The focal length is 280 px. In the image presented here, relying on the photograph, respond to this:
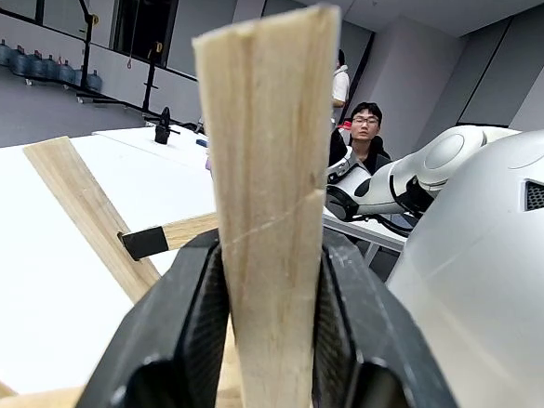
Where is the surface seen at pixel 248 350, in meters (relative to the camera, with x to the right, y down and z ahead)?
(-0.007, 0.043, 0.081)

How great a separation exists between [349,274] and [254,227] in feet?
0.09

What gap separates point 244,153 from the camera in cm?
6.6

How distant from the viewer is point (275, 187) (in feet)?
0.23

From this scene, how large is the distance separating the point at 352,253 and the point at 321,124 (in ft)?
0.10

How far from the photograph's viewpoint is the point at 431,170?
1.007 feet

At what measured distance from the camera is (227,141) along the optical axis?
0.07 m

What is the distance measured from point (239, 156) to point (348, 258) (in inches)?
1.39

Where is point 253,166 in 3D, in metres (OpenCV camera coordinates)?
(-0.004, -0.009, 0.068)

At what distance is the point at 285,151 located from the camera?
0.07 metres

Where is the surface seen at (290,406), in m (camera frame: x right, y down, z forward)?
(0.007, 0.074, 0.099)

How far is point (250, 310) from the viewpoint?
0.08 meters

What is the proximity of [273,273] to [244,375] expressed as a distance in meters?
0.03

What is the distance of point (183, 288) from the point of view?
0.06m

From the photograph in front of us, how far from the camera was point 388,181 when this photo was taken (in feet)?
1.22

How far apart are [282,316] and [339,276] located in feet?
0.08

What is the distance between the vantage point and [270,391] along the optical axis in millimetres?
93
